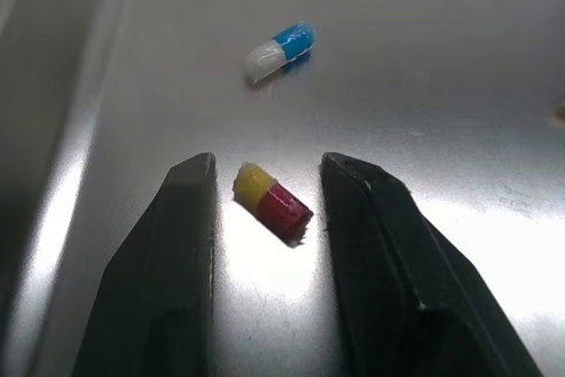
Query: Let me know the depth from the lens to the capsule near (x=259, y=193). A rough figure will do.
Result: 4 inches
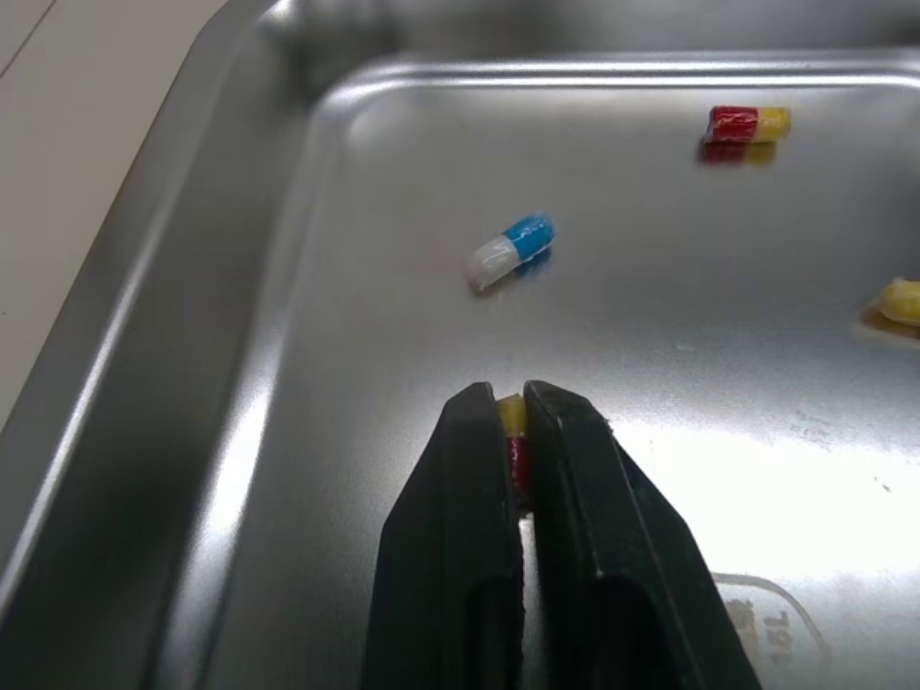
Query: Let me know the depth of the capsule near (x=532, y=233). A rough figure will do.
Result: 5 inches
